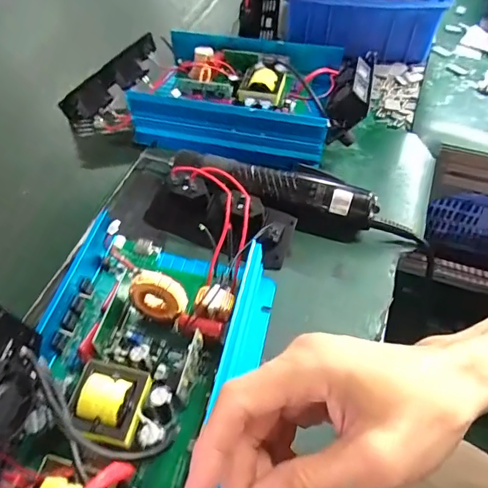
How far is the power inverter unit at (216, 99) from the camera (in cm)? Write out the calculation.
Edge pixels: (74, 87), (365, 118)
Physical size ≈ 33.6 cm
Size in the image = sqrt((365 - 74)^2 + (118 - 87)^2) = 293 px
Focal length ≈ 430 px
Depth = focal length * physical size / size in the image = 430 * 33.6 / 293 = 49.3 cm
